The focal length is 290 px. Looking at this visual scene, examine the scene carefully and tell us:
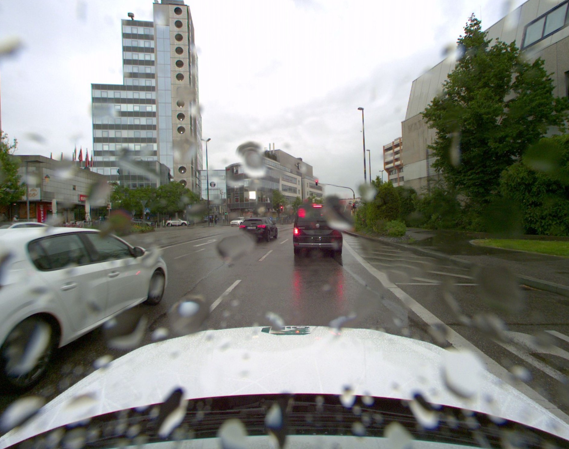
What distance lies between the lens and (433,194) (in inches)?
865

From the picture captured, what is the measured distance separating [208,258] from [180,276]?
305 centimetres

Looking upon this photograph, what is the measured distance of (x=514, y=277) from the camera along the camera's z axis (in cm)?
676

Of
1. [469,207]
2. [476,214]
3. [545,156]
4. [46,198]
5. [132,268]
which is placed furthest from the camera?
[46,198]

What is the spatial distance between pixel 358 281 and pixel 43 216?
35839 millimetres

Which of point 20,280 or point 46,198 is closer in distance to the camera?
point 20,280

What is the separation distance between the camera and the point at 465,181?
58.0ft

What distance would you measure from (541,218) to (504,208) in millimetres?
2878

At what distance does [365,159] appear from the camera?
30.9m

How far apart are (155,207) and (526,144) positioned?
66942 millimetres

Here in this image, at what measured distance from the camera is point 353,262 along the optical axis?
10457 millimetres

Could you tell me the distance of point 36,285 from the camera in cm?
277

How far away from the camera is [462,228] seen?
19693mm

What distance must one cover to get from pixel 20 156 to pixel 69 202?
6981 mm

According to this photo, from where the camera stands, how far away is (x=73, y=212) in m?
37.0

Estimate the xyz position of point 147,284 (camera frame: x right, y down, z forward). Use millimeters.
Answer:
(-2271, 970, 4879)

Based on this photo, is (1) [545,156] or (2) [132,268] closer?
(2) [132,268]

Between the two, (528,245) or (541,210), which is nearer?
(528,245)

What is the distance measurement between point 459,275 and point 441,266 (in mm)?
1373

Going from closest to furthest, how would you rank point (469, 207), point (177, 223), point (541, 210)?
1. point (541, 210)
2. point (469, 207)
3. point (177, 223)

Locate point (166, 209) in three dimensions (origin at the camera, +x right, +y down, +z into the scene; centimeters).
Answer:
(-2715, -351, 6719)

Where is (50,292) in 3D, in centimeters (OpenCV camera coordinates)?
(-231, 66, 291)

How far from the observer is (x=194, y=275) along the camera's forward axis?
25.4 ft
